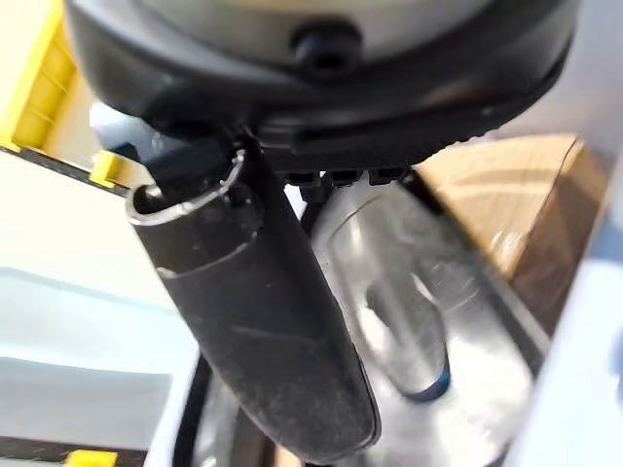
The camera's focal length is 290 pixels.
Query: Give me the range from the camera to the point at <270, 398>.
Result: 7 centimetres from the camera.
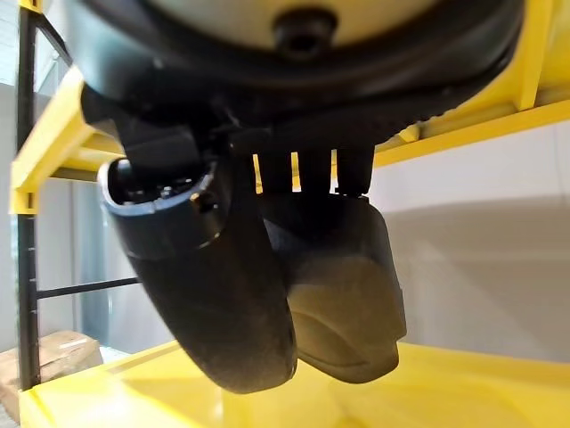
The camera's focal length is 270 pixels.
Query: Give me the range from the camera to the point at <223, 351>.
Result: 8 centimetres from the camera.
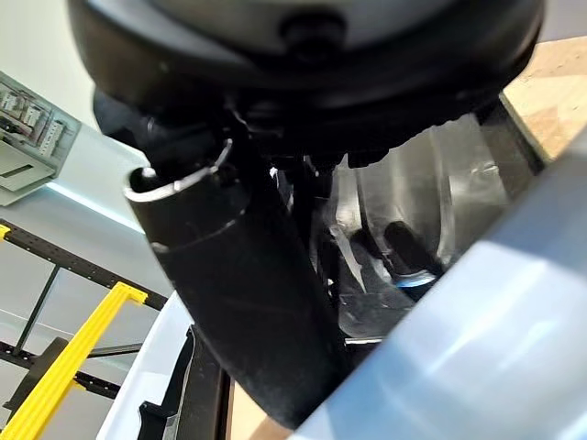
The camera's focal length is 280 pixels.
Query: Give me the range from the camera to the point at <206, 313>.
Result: 6 centimetres from the camera.
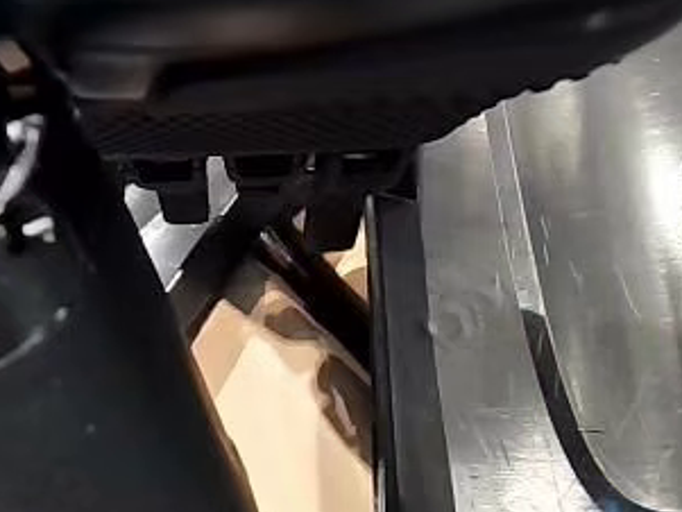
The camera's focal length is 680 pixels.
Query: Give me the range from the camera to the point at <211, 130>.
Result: 7 centimetres from the camera.
